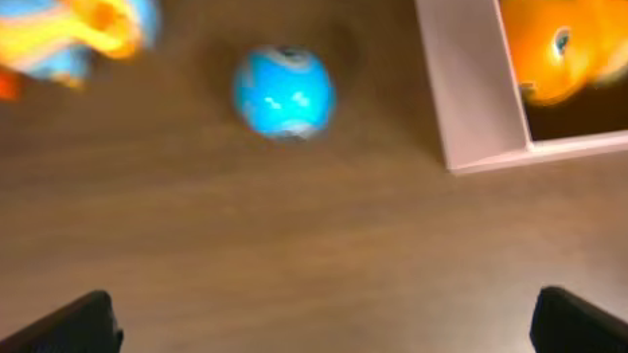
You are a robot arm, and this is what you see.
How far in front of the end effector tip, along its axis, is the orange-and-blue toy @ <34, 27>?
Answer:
Roughly 19.6 centimeters
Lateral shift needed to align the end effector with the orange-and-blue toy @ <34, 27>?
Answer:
17.7 centimeters to the left
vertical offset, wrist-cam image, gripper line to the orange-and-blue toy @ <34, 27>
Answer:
2.9 centimeters up
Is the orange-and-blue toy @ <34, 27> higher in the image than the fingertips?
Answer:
Yes
